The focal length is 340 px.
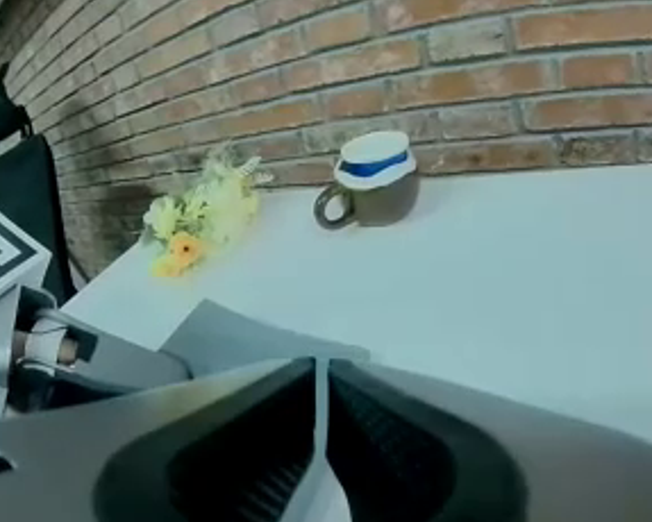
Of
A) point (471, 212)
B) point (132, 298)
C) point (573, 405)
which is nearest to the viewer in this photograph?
point (573, 405)

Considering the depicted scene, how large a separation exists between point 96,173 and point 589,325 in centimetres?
124.4

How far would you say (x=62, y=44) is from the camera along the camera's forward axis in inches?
26.94

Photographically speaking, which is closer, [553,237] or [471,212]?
[553,237]

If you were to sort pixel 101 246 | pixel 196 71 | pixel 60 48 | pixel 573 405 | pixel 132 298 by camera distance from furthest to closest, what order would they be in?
pixel 101 246 → pixel 60 48 → pixel 196 71 → pixel 132 298 → pixel 573 405

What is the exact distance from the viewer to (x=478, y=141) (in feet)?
1.570

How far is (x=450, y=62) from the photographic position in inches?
16.54

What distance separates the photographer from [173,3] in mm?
507

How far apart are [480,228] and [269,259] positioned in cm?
23.4

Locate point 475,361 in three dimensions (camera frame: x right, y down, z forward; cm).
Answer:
(10.1, 7.1, 22.4)

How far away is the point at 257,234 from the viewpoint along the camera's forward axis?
1.481 ft

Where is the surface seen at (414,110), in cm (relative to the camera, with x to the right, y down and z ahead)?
(13.9, -23.1, 48.5)

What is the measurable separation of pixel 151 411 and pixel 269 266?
0.314 metres

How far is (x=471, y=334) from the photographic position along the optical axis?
0.242 meters

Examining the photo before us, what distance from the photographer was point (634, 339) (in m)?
0.187

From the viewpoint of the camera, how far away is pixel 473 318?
0.252 metres

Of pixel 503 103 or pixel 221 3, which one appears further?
pixel 221 3

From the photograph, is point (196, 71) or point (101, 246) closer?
point (196, 71)

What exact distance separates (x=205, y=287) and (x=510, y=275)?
31.4 cm

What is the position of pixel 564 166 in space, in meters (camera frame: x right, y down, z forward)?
(0.366, -0.131, 0.447)

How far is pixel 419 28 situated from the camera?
403 mm

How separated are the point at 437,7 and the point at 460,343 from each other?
427 mm

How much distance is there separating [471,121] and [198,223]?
41.8 cm
